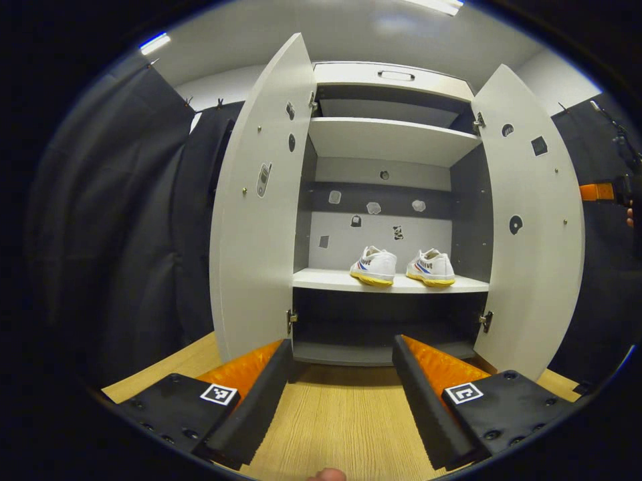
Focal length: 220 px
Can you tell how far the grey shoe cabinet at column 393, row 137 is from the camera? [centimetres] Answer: roughly 52 cm
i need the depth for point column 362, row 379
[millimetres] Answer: roughly 454 mm
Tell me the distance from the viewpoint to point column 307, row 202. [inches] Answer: roughly 25 in
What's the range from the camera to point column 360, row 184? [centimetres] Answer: roughly 70 cm
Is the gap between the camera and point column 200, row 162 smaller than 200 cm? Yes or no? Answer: yes
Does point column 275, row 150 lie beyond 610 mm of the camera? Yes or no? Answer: no
